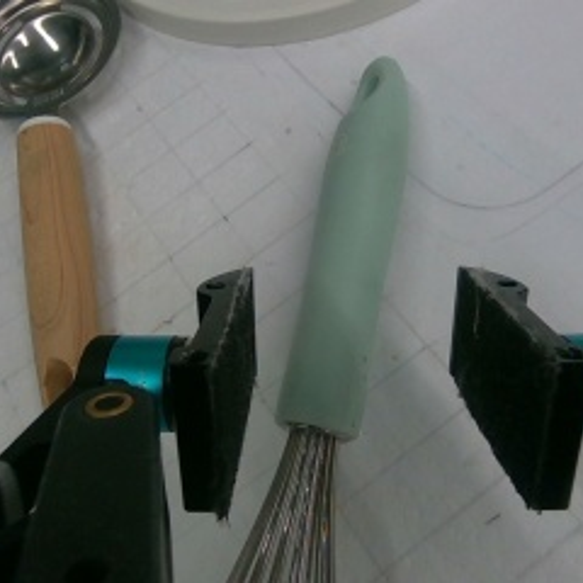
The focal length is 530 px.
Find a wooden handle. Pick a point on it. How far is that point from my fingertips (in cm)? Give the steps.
Where the fingertips would meet: pixel (343, 321), depth ≈ 11.2 cm
Wooden handle: pixel (57, 224), depth ≈ 17.6 cm
Ahead = object depth - fingertip depth = 17.6 - 11.2 = 6.4 cm
Right of the fingertips ≈ -9.0 cm
Down from the fingertips ≈ -2.8 cm
Total distance = sqrt(ahead^2 + right^2 + down^2) = sqrt(6.4^2 + (-9.0)^2 + (-2.8)^2) = 11.4 cm
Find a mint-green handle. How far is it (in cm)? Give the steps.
Pixel: (368, 163)
Opposite edges: (313, 238), (390, 253)
Size in the image = sqrt((390 - 313)^2 + (253 - 238)^2) = 78 px
Actual size ≈ 2.3 cm
Distance = focal length * actual size / size in the image = 530 * 2.3 / 78 = 15.6 cm
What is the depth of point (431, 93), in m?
0.184
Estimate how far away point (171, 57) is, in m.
0.216
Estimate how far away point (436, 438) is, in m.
0.144
